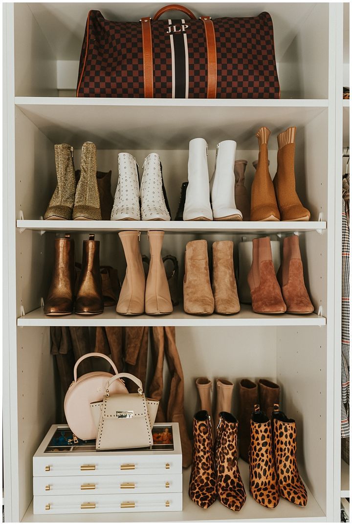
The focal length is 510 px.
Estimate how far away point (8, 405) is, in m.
1.200
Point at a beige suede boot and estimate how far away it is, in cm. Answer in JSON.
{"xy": [156, 279], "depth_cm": 132.1}
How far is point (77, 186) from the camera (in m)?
1.305
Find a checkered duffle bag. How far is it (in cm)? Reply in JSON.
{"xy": [179, 58], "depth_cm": 124.1}
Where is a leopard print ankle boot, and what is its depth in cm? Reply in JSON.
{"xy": [262, 461], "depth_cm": 129.7}
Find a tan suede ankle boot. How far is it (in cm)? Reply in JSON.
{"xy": [263, 184], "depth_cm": 133.4}
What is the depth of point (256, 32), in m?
1.292
